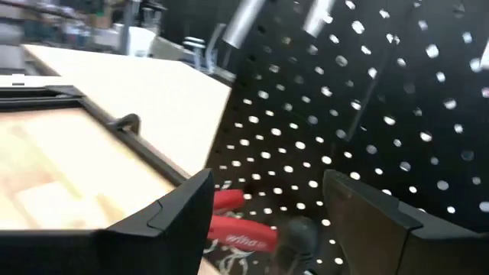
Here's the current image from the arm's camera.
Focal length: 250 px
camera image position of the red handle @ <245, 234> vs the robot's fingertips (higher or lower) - Lower
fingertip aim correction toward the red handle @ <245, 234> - Left: 1.3 cm, down: 9.0 cm
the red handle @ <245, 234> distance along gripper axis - 6.7 cm
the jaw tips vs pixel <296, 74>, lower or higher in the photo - Lower
